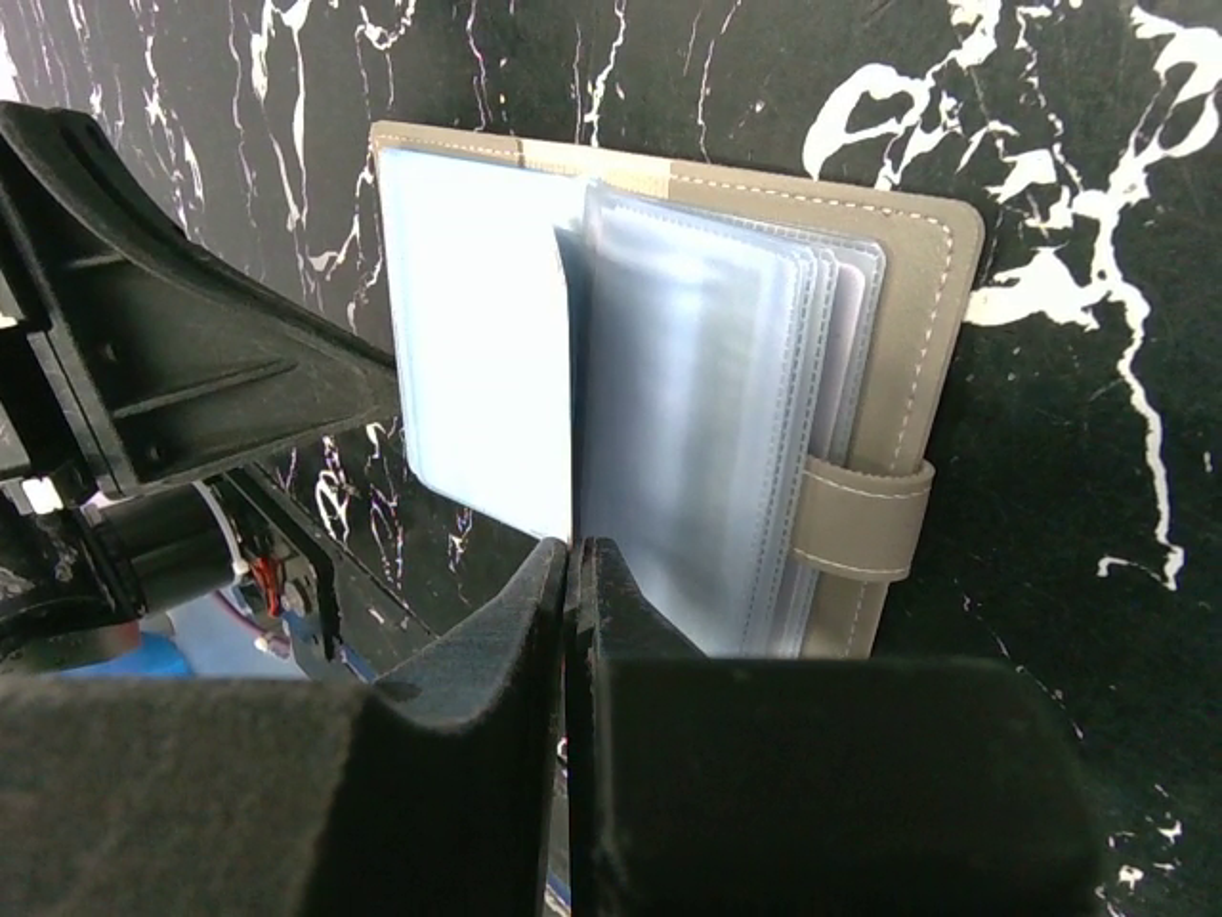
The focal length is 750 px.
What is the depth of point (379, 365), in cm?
22.4
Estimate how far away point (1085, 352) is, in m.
0.107
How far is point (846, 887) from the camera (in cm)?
2.8
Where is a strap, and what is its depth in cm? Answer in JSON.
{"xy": [863, 518], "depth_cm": 13.2}
